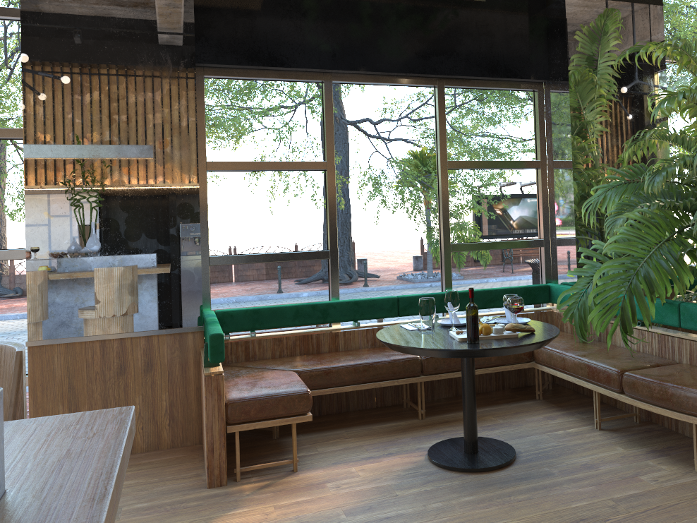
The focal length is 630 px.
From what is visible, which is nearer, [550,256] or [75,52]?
[75,52]

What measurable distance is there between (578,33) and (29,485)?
517 cm

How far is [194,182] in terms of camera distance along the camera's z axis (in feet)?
14.1

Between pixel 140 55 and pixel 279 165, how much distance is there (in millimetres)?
1230

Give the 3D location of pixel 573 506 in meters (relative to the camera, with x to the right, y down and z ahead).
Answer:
(1.10, 1.20, 3.09)

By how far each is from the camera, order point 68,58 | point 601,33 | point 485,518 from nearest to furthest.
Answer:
1. point 485,518
2. point 68,58
3. point 601,33

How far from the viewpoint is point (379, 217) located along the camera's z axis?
509cm

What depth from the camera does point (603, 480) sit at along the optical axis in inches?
132

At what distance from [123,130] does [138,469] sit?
6.92 feet

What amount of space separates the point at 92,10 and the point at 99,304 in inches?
74.5

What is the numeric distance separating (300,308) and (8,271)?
6.45 feet

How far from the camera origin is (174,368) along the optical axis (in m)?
4.33

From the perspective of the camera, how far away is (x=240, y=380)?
4.09 m

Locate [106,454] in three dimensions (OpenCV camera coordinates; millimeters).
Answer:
(-399, 319, 1118)

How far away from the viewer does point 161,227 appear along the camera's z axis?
14.0 ft

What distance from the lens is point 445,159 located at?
16.9 ft

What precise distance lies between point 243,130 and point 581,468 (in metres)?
3.28

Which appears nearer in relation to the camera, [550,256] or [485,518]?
[485,518]

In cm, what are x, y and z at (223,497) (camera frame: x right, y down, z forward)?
(-65, 124, 352)

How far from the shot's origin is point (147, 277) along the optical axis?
426 centimetres

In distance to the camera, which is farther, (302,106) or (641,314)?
(302,106)

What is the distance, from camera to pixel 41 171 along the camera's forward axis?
4.07m

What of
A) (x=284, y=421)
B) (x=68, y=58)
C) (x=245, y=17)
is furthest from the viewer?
(x=245, y=17)
